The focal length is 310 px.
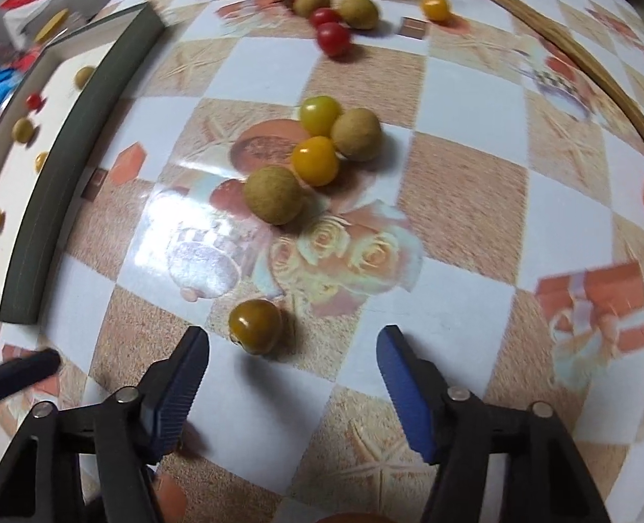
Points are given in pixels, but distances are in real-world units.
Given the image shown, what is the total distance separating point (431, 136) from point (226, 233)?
116 millimetres

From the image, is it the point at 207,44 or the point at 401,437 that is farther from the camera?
the point at 207,44

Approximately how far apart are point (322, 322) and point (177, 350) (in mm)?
62

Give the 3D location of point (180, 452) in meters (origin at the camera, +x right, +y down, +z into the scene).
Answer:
(-0.069, 0.098, 0.126)

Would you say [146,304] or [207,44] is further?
[207,44]

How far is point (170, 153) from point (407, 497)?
8.86 inches

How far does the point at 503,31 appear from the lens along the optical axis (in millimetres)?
157

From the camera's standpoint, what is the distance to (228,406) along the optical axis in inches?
5.10

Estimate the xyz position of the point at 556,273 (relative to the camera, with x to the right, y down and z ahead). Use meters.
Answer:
(0.115, 0.007, 0.122)

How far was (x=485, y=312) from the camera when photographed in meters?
0.124

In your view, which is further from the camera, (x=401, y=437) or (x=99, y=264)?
(x=99, y=264)

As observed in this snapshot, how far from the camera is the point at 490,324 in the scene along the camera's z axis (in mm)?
123

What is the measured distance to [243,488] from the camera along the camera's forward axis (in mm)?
119

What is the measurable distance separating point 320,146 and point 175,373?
0.107 m

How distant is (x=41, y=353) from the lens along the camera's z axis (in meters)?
0.108

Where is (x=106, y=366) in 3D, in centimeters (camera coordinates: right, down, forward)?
(-12.2, 6.2, 14.1)

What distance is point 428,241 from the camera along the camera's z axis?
135 mm

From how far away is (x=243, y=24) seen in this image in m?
0.187

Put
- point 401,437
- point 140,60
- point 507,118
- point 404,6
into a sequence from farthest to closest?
point 140,60 → point 404,6 → point 507,118 → point 401,437

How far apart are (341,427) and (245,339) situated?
0.187ft

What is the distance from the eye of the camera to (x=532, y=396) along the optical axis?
112 millimetres

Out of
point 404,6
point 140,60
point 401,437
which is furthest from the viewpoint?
point 140,60

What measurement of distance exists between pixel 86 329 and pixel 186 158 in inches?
4.80
